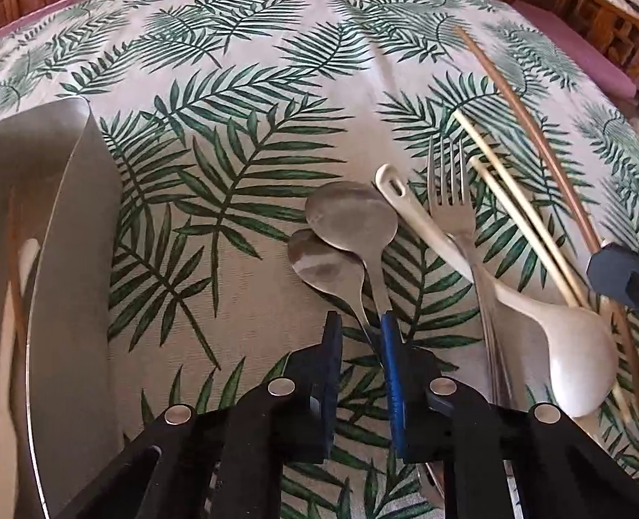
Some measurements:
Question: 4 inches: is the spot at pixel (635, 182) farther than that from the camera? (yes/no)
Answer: yes

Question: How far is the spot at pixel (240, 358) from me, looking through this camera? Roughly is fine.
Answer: around 5 inches

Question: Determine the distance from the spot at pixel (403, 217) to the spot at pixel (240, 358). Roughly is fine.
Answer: around 4 inches

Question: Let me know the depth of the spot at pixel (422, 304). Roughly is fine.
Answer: around 6 inches

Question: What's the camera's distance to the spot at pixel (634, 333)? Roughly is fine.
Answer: around 6 inches

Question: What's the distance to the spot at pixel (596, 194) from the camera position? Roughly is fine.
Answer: around 8 inches

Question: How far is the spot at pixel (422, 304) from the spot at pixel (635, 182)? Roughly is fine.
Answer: around 11 inches

